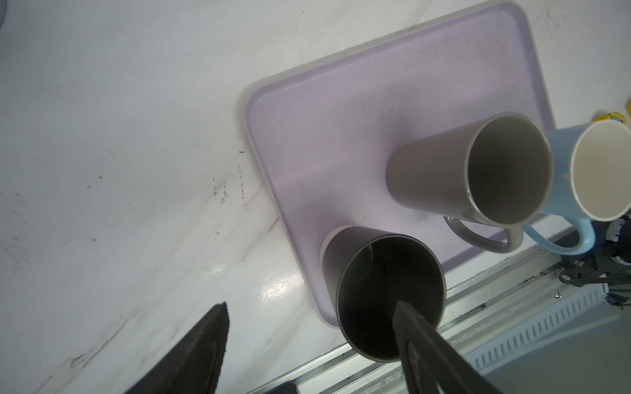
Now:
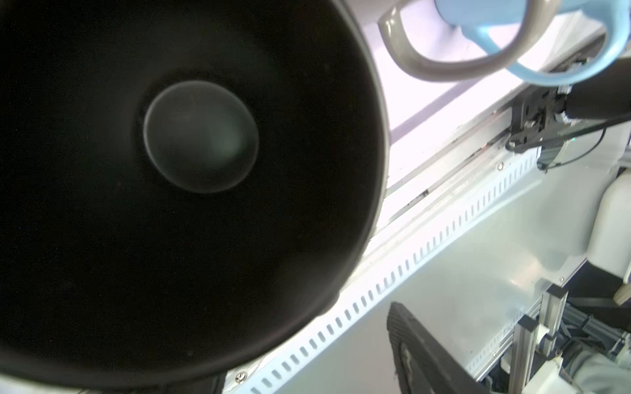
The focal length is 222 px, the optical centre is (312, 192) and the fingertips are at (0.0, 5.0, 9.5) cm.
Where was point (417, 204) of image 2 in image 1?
[476, 314]
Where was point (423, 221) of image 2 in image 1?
[482, 330]
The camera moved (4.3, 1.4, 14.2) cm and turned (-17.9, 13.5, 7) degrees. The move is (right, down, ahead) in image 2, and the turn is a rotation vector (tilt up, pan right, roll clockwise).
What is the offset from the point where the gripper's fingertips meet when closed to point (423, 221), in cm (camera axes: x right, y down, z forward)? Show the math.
Same point in image 1: (482, 330)
Lens distortion: small, but non-square pixels can throw off triangulation
Depth ≈ 24.4 cm
Right of the camera ≈ 12.2 cm
Down from the camera ≈ 3.0 cm
From the fingertips = (right, down, depth) − fingertips = (12.2, 3.0, 24.4) − (0.0, 5.0, 9.5) = (12.2, -2.0, 14.9) cm
Between the fingers? no
